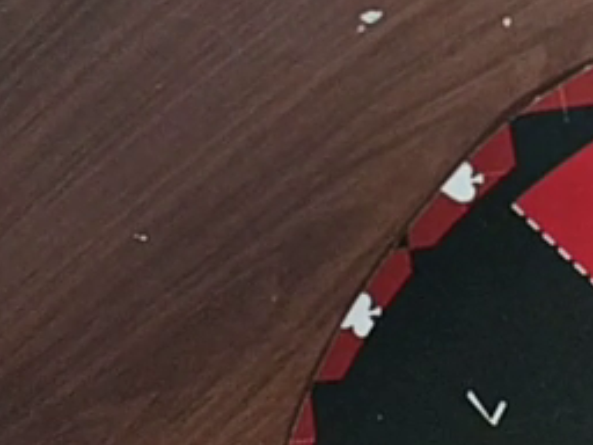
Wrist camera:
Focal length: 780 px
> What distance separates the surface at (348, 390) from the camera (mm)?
About 268 mm
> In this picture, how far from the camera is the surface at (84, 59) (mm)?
About 341 mm
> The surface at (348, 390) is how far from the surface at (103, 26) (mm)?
About 195 mm
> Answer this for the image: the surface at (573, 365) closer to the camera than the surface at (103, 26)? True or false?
True
